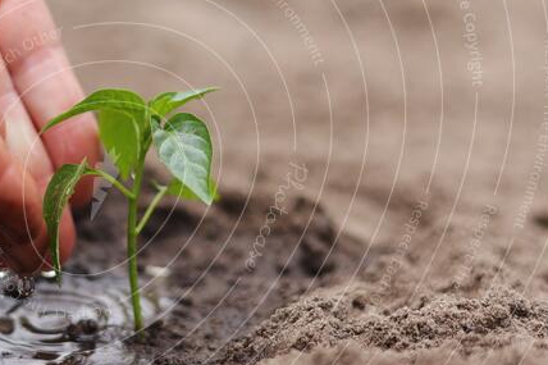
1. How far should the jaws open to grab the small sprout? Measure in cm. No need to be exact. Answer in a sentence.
It's about 5 cm across.
